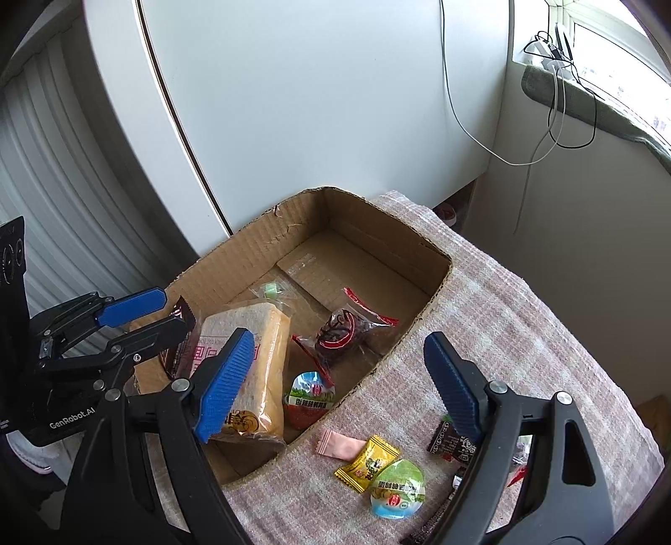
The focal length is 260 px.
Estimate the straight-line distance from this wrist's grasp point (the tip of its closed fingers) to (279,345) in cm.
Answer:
6.8

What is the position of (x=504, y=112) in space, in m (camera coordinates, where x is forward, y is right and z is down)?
(0.422, 0.383, -0.350)

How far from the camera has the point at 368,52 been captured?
203 millimetres

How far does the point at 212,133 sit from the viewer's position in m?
0.18

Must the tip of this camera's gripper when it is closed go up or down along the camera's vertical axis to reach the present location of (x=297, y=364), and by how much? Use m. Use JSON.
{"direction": "down", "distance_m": 0.045}

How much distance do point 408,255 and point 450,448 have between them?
0.17m

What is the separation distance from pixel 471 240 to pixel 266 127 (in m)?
0.74

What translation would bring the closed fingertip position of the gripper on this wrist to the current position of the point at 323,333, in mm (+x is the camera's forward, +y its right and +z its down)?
(60, -11, 15)

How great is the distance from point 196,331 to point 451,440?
224 mm

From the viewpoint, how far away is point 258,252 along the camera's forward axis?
0.26 meters

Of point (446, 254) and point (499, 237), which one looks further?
point (499, 237)

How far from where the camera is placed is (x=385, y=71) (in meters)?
0.23

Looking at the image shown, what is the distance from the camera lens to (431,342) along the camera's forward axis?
0.338 feet

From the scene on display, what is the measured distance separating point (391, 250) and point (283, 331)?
0.13 meters

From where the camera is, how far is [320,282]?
0.842 feet

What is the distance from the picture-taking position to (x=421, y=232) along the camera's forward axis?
0.946 feet

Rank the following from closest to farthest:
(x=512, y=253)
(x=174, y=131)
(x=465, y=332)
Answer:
(x=174, y=131), (x=465, y=332), (x=512, y=253)

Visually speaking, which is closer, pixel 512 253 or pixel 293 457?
pixel 293 457

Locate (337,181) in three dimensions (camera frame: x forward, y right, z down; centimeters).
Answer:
(30.1, 0.0, -10.0)

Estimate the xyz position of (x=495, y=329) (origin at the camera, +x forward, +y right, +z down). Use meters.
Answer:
(0.208, 0.151, 0.062)

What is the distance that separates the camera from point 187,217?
20.0 centimetres

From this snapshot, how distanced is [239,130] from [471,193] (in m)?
0.66

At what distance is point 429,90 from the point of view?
286 mm

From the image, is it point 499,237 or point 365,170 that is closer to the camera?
point 365,170

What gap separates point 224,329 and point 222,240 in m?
0.09

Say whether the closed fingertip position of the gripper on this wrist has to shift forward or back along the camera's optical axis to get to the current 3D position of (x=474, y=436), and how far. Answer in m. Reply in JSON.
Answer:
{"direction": "back", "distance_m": 0.073}

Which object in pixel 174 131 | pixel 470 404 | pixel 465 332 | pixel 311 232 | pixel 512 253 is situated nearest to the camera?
pixel 470 404
